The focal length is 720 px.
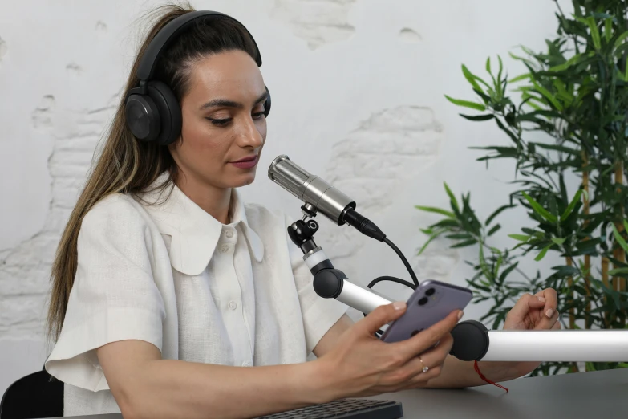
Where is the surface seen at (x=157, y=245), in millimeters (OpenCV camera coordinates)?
(-266, 61, 1220)

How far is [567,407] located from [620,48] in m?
1.42

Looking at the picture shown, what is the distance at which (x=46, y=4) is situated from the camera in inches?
84.0

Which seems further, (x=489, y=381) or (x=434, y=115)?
(x=434, y=115)

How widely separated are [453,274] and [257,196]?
82 centimetres

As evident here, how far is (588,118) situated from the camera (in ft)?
7.11

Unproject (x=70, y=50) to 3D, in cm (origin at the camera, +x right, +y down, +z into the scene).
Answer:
(-74, -48, 216)

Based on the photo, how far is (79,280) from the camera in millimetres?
1132

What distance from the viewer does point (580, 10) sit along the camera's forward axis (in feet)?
7.12

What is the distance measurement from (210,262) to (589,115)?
4.60ft

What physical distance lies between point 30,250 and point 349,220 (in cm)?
147

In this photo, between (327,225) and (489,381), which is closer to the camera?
(489,381)

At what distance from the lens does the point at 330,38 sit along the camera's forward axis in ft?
8.21

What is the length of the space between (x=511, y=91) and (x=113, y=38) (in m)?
1.43

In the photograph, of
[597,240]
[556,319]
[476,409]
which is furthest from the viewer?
[597,240]

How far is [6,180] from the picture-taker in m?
2.12

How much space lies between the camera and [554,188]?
2.73 metres

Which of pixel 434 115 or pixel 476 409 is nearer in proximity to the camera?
pixel 476 409

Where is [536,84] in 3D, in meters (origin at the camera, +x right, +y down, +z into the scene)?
(0.69, -0.39, 2.24)

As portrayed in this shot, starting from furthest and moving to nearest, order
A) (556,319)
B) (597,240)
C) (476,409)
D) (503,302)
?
(503,302)
(597,240)
(556,319)
(476,409)

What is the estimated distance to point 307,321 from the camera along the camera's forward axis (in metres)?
1.44

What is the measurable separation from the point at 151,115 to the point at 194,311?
0.34 meters

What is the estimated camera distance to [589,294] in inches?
87.5
